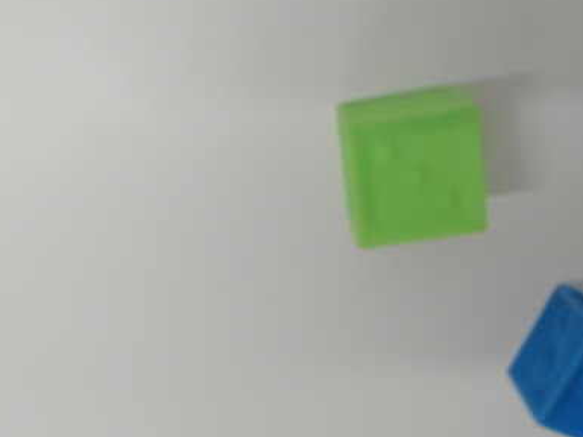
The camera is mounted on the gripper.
the depth at the spot at column 576, row 23?
351 millimeters.
How far away does the spot at column 72, row 62 sit from the point where this was shot?
357 millimeters.
The spot at column 510, row 434 is how far from the camera?
403 millimeters.
Does the spot at column 9, row 323 fall at a range of less than 900 millimeters from the camera?
Yes.
Work out whether the spot at column 381, row 152 or the spot at column 25, row 340 is the more distant one.
The spot at column 25, row 340.
